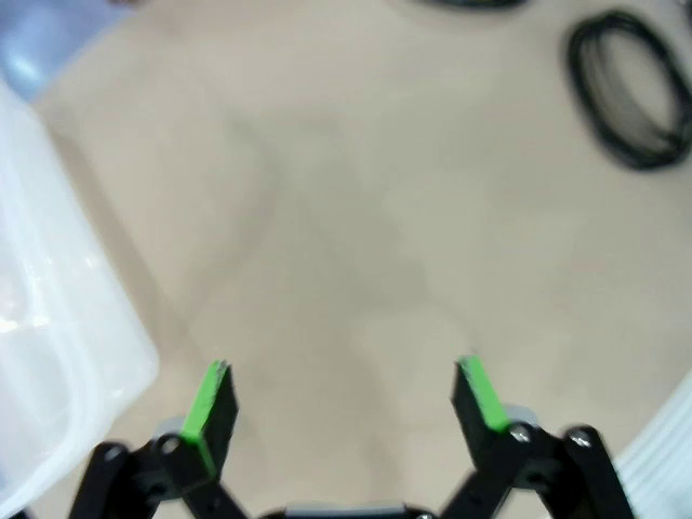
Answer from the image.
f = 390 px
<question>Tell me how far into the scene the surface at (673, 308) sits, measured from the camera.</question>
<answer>about 0.246 metres</answer>
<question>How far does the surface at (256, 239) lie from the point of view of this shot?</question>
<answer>about 0.264 metres</answer>
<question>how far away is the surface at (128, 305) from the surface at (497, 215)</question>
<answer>about 0.277 metres</answer>
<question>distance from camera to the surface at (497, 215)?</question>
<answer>about 0.257 metres</answer>
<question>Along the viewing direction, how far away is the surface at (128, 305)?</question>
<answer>about 0.263 metres</answer>
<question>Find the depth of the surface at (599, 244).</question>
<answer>about 0.252 metres</answer>
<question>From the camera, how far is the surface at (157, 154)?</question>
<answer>about 0.273 metres</answer>
